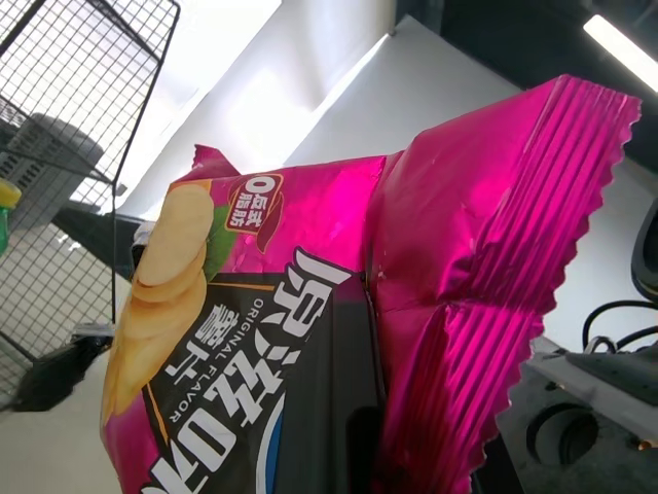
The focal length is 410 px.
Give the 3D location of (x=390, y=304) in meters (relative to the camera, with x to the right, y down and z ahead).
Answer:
(0.012, 0.010, 0.079)

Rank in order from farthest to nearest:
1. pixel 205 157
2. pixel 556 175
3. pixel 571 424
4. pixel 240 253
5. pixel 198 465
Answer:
pixel 571 424, pixel 205 157, pixel 240 253, pixel 198 465, pixel 556 175

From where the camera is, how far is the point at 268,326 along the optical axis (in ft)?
0.38

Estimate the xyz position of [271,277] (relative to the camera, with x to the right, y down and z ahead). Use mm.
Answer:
(-17, 8, 125)

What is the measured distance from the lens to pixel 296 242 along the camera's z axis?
12.6 cm

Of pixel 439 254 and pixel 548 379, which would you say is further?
pixel 548 379

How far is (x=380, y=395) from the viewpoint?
0.206 ft

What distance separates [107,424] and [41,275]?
1.804 ft

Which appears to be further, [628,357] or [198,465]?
[628,357]

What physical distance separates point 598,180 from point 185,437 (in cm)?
11.3

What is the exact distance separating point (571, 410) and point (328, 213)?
198 mm

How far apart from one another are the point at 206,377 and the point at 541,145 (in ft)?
0.34

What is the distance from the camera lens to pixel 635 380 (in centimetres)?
21.0

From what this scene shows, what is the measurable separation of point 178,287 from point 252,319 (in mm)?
37

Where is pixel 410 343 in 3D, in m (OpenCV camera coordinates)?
(0.014, 0.016, 0.068)

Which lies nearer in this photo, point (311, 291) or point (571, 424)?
point (311, 291)

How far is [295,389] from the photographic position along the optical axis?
2.67 inches

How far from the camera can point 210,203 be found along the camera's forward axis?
0.504 feet

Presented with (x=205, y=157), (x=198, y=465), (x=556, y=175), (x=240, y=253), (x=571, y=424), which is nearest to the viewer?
(x=556, y=175)

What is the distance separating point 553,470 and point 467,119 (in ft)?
0.70

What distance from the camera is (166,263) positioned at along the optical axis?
14.7 cm

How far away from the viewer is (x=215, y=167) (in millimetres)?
176

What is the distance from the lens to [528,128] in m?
0.07
